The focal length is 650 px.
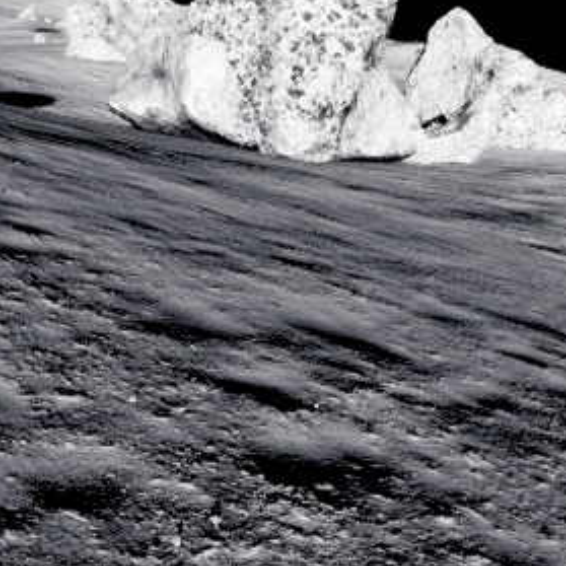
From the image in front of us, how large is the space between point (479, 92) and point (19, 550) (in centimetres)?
4596

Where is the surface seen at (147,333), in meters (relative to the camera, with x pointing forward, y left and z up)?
(5.18, 1.11, -0.42)

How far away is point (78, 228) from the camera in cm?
798

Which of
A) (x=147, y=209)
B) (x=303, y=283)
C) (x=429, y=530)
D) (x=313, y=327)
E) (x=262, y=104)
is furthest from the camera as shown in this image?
(x=262, y=104)

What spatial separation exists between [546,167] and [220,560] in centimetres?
3831

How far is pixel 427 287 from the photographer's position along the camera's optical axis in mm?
10134

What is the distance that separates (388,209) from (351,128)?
1257cm

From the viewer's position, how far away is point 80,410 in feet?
12.0

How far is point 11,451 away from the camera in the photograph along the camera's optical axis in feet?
10.0

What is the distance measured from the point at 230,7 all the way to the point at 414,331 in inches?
932

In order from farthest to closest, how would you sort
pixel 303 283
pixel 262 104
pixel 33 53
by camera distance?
pixel 33 53, pixel 262 104, pixel 303 283

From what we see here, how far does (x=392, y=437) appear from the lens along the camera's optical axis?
15.0ft

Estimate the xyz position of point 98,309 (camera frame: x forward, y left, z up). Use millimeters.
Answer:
(5423, 1571, -232)

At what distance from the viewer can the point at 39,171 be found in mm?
11042

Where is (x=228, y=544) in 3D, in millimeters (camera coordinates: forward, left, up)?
(2822, 251, -1207)

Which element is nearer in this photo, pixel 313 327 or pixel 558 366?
pixel 313 327

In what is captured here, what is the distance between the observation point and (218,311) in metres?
6.27

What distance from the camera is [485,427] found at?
526 cm

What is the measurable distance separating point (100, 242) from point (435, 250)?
26.2 feet

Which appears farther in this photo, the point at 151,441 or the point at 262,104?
the point at 262,104

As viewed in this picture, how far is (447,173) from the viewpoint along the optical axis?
109ft

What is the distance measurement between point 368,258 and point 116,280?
5650 mm

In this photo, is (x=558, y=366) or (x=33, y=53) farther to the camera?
(x=33, y=53)
